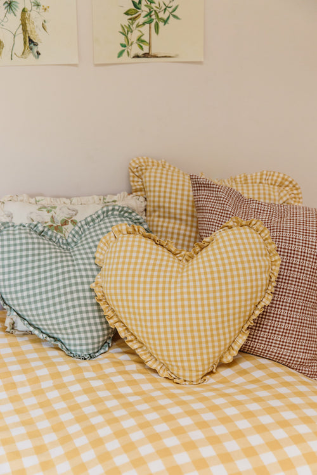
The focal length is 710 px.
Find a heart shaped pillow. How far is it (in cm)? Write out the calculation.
Pixel: (186, 294)
Opposite edges: (102, 306), (274, 281)
Size in pixels = sqrt((274 - 102)^2 + (306 - 281)^2) = 174 px
Physical size ≈ 40.0 cm
Depth = focal length * physical size / size in pixels = 710 * 40.0 / 174 = 163.2 cm
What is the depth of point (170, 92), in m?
2.013
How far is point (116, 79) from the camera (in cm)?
196.6
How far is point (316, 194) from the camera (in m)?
2.207
